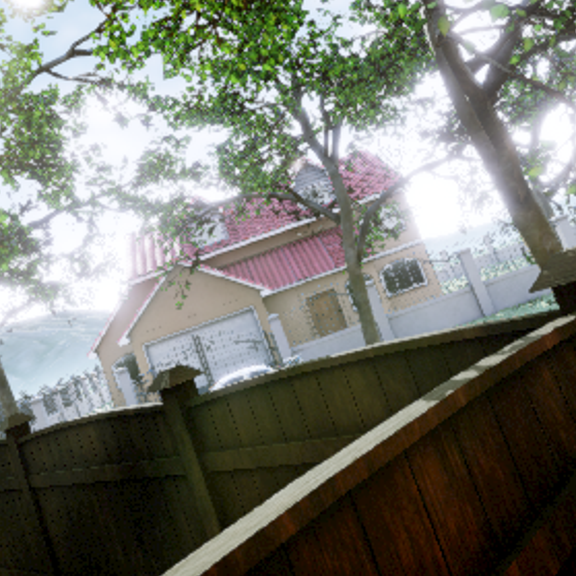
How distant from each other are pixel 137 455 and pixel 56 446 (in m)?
1.31

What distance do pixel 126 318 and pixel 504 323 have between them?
32697 mm

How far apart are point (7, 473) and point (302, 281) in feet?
85.5

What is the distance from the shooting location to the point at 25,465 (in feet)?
21.5

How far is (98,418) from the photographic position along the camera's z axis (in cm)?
545

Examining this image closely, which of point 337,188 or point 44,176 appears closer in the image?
point 44,176

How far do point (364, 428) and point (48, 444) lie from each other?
147 inches

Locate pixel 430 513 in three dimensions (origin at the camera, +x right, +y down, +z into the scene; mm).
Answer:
(326, 540, 1717)

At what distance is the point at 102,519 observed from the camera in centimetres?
581

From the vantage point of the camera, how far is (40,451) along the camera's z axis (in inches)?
249

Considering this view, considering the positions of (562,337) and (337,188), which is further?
(337,188)

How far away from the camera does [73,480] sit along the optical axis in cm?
594

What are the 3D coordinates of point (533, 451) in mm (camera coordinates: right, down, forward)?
(718, 485, 2173)

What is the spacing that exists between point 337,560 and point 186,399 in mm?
3357

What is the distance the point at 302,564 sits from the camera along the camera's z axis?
1371mm

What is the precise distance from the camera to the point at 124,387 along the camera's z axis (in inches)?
944

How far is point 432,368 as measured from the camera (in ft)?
11.2

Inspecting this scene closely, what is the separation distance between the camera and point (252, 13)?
1014 centimetres

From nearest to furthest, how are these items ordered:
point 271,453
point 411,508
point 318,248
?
point 411,508 → point 271,453 → point 318,248

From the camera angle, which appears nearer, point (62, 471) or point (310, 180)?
point (62, 471)

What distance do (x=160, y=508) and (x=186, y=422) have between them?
1000mm

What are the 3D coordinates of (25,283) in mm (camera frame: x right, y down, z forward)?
(-7755, -114, 18477)

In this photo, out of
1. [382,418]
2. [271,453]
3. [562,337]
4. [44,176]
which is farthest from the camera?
[44,176]
